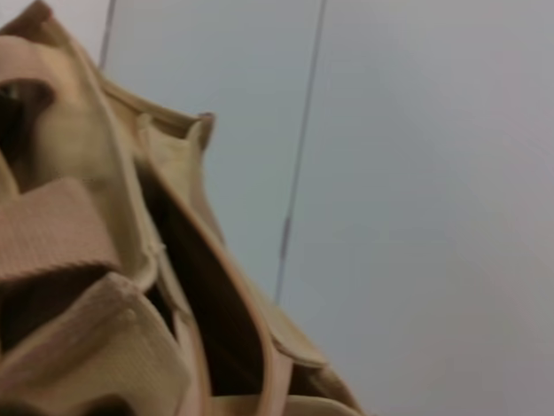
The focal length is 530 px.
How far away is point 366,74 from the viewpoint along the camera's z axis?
1.885ft

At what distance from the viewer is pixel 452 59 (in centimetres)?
52.8

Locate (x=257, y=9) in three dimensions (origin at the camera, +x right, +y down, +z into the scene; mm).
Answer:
(-24, -245, 666)

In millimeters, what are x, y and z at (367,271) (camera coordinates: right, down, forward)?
(92, 65, 544)

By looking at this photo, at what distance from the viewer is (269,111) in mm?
635

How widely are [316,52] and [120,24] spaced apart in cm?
36.2

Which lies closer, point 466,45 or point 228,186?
point 466,45

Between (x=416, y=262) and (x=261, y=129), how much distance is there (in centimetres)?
24.3

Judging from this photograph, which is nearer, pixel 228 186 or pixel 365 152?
pixel 365 152

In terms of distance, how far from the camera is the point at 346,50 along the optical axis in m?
0.59

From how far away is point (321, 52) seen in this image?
0.61 meters

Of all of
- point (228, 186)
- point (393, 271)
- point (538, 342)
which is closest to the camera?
point (538, 342)

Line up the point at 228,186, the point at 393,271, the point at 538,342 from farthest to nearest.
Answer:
the point at 228,186 → the point at 393,271 → the point at 538,342

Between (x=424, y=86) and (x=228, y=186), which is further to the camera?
(x=228, y=186)

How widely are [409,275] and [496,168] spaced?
127mm

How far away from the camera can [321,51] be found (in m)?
0.61

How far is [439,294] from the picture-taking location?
1.656ft

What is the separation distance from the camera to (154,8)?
776mm

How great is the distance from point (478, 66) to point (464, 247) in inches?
6.82

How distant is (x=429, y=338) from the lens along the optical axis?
19.86 inches

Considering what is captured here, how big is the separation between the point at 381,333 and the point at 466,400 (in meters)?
0.10

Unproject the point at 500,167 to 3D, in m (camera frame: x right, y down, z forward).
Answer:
(0.204, -0.037, 0.492)

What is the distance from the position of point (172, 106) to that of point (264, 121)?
0.16 meters
